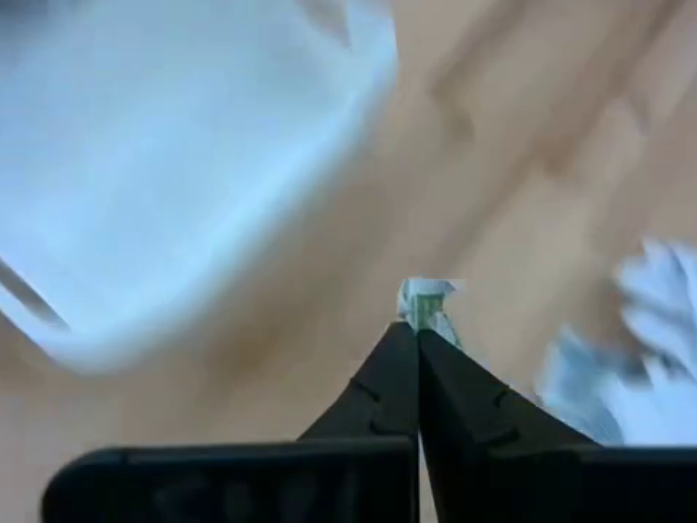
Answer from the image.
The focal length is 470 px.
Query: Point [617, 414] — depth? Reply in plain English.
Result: About 198 mm.
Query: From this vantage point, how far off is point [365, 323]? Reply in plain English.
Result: I'd estimate 254 mm.
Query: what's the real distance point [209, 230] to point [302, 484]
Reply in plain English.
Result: That's roughly 246 mm.
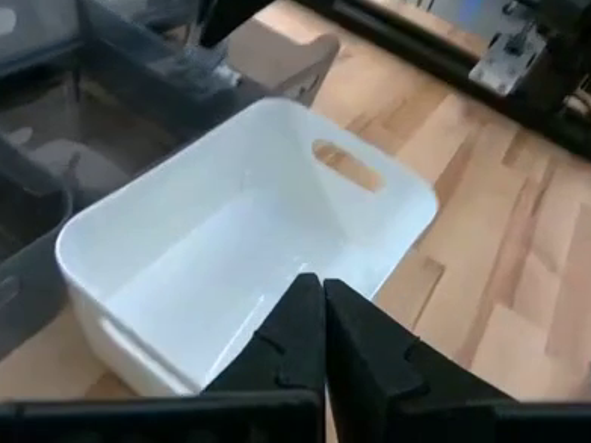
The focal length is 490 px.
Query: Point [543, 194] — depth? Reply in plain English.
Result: About 491 mm.
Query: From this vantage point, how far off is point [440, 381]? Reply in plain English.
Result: I'd estimate 63 mm.
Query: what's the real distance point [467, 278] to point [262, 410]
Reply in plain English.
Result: That's roughly 377 mm.
